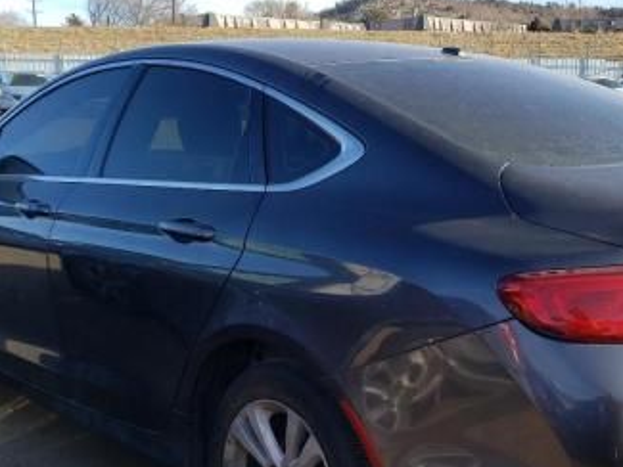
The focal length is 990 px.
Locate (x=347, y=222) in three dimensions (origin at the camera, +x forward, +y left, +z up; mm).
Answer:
(2739, -101, 28)

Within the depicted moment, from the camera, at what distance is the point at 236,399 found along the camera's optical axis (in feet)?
9.97

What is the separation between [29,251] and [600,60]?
66.6 m

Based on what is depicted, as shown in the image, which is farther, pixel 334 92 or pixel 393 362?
pixel 334 92

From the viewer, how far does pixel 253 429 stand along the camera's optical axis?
118 inches

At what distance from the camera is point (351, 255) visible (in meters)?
2.67

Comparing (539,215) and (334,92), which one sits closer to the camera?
(539,215)

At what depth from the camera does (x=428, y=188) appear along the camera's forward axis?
8.60 ft

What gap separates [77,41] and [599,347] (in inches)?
3036

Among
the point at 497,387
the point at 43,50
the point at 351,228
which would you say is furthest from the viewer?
the point at 43,50

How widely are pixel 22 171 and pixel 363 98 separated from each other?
201cm

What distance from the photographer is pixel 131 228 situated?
3532 mm

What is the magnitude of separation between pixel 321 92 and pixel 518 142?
643 millimetres

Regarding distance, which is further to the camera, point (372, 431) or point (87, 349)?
point (87, 349)

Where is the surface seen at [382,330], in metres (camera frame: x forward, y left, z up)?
(2.54, -0.18, -0.25)

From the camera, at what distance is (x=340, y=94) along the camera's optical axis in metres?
3.08

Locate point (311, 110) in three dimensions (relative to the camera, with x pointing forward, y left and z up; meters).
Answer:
(3.10, 0.00, 0.38)

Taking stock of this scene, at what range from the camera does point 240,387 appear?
3022mm

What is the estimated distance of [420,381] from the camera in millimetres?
2439

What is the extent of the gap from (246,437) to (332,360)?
54 centimetres

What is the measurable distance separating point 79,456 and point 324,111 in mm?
2120

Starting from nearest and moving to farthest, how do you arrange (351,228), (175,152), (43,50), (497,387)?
1. (497,387)
2. (351,228)
3. (175,152)
4. (43,50)

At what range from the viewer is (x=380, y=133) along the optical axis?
2857mm
